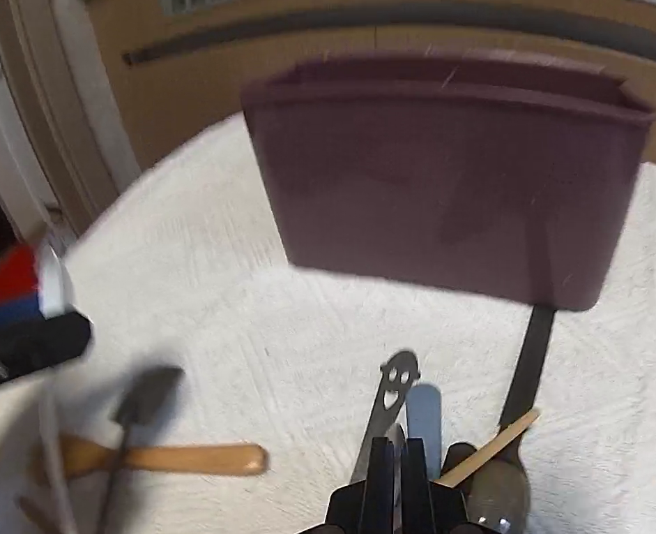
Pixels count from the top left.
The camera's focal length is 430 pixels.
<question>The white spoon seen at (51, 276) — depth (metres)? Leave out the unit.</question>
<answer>0.143</answer>
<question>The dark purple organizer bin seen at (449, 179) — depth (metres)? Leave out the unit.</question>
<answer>0.173</answer>
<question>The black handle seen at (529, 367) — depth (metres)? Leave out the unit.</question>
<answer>0.170</answer>
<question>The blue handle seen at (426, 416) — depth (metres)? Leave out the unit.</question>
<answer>0.158</answer>
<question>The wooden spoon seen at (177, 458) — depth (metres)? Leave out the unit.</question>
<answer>0.167</answer>
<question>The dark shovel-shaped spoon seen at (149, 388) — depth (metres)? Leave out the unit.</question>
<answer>0.204</answer>
